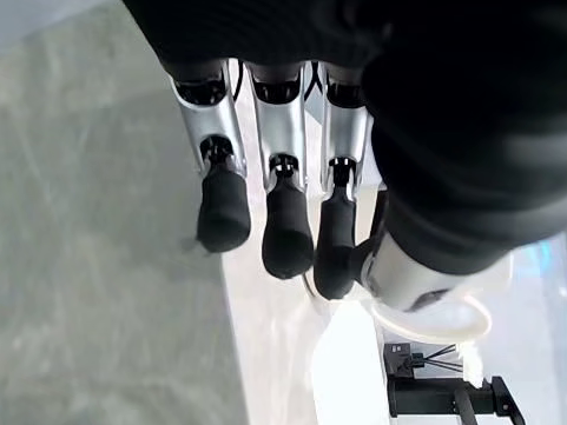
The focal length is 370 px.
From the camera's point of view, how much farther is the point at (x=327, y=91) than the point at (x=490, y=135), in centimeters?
About 7.5 cm
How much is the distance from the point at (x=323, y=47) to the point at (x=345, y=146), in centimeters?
About 6.4 cm
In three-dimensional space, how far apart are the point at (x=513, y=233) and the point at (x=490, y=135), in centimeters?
About 2.1 cm
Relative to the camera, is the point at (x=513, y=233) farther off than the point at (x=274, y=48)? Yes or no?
No
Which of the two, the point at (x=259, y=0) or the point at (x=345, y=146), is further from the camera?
The point at (x=345, y=146)
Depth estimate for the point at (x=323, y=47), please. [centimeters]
About 7.3 cm
